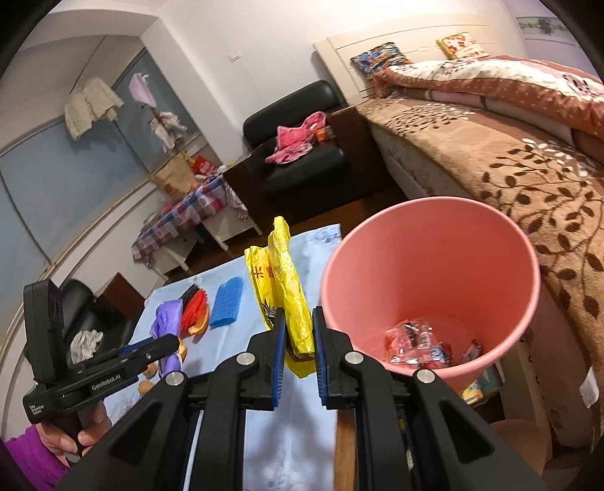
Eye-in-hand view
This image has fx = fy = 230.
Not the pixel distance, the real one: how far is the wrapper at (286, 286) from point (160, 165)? 2.64m
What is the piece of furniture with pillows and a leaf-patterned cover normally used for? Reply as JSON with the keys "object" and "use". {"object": "bed", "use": "sleeping or resting"}
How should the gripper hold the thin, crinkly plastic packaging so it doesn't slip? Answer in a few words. Pinch it firmly between both fingers.
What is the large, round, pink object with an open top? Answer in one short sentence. It is a pink plastic bin or bucket.
